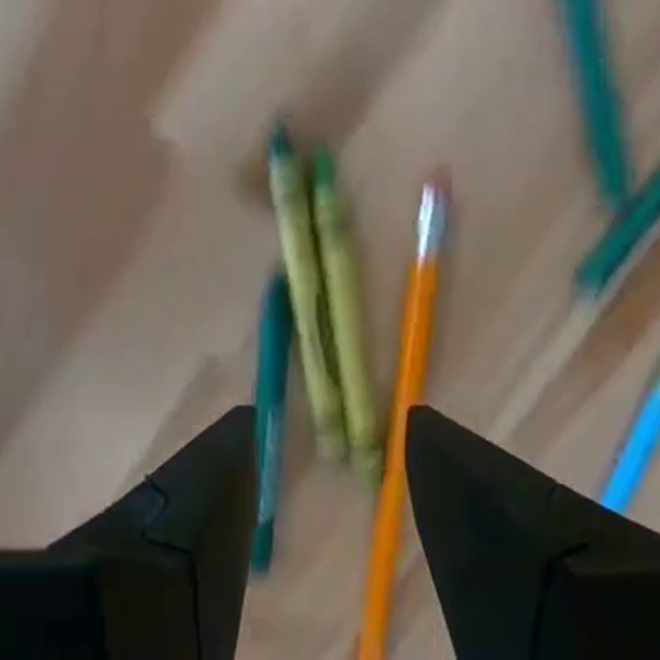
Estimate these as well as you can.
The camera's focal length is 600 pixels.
Within 1 cm, is the end effector aimed at the orange pencil near (x=407, y=385)?
=> No
How much more forward travel do the fingers need to be level with the orange pencil near (x=407, y=385)? [cm] Roughly is fine.
=> 6 cm
